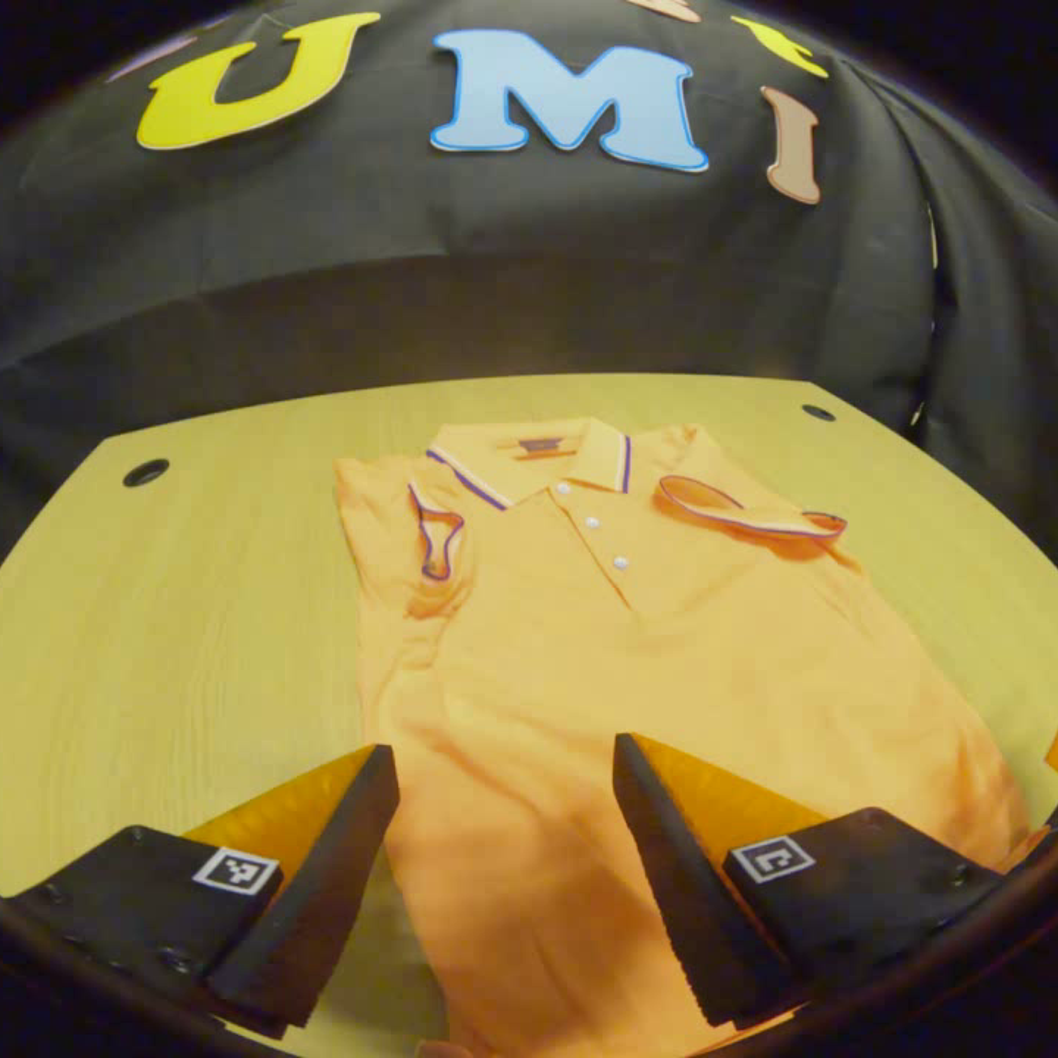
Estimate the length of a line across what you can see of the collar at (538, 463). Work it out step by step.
Actual span ≈ 14.8 cm
Endpoints: (451, 468), (631, 458)
Apparent span = √((631 - 451)² + (468 - 458)²) = 180 px
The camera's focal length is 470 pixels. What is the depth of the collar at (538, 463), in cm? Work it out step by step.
Distance = focal length · actual span / apparent span = 470 · 14.8 / 180 = 38.6 cm
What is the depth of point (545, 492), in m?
0.337
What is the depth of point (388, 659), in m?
0.218
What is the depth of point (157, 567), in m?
0.276
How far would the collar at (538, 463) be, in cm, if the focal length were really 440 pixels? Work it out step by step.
Distance = focal length · actual span / apparent span = 440 · 14.8 / 180 = 36.2 cm
